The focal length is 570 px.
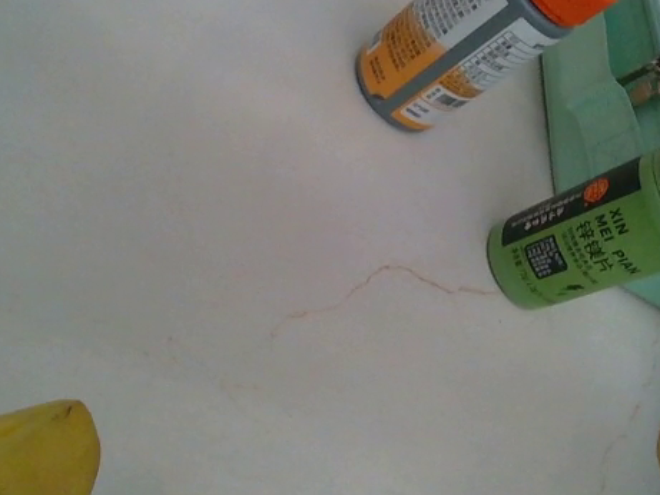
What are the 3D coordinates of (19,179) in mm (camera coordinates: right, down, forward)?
(-89, -20, 166)

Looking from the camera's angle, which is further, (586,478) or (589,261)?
(586,478)

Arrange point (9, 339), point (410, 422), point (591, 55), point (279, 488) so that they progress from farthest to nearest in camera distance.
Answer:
point (591, 55), point (410, 422), point (279, 488), point (9, 339)

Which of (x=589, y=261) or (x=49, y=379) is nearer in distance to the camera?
(x=49, y=379)

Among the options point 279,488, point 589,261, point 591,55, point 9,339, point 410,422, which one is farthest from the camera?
point 591,55

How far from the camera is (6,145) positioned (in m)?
0.17

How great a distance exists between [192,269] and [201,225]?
16 mm

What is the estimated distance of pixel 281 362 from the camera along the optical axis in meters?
0.19

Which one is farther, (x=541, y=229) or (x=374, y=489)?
(x=541, y=229)

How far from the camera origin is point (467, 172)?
0.959ft

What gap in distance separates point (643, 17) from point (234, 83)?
0.827 feet

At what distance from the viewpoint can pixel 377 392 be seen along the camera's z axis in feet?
0.70

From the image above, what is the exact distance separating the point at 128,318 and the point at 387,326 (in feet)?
0.33

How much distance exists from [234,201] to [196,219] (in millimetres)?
17

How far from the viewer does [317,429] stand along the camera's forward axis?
7.62 inches

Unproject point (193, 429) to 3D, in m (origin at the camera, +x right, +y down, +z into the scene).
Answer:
(-0.040, 0.054, 0.171)

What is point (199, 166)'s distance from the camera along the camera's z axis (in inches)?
7.91

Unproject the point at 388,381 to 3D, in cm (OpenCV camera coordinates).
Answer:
(2.3, 5.1, 21.7)

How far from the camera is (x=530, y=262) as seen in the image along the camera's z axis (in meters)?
0.26

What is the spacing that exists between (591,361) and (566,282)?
0.251 feet

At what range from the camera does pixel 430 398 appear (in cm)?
22.7

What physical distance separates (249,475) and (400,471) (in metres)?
0.06

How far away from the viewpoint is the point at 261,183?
214 millimetres
